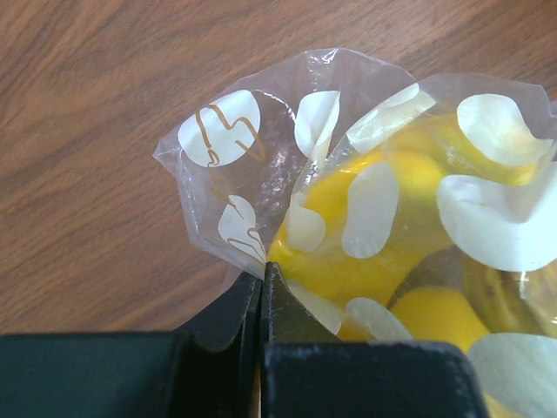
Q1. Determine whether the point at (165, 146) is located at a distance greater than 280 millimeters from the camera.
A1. Nope.

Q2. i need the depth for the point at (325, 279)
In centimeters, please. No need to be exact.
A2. 15 centimeters.

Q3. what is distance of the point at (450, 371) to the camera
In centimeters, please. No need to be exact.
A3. 3 centimeters.

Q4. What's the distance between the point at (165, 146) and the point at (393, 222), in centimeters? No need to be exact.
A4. 13 centimeters.

